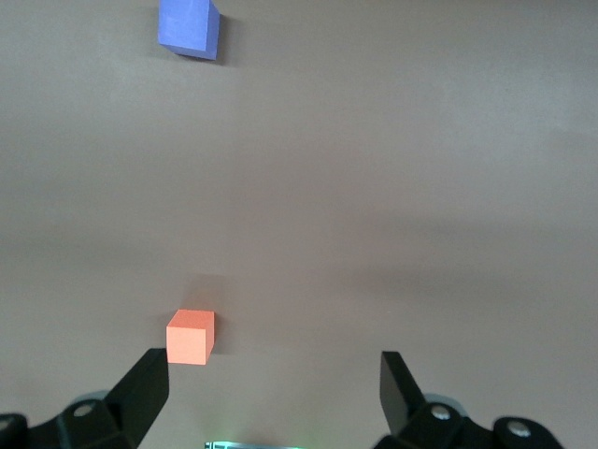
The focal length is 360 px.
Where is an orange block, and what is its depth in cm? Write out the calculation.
Location: (191, 337)
Endpoints: (188, 364), (192, 310)
Size in the image = sqrt((192 - 188)**2 + (364 - 310)**2) = 54 px
Actual size ~ 8.4 cm
Distance from the camera = focal length * actual size / size in the image = 360 * 8.4 / 54 = 56.0 cm
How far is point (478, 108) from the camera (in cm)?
53.1
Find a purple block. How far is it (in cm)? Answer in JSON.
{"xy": [190, 28], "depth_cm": 44.3}
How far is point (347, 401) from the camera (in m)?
0.660
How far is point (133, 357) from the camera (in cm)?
62.9
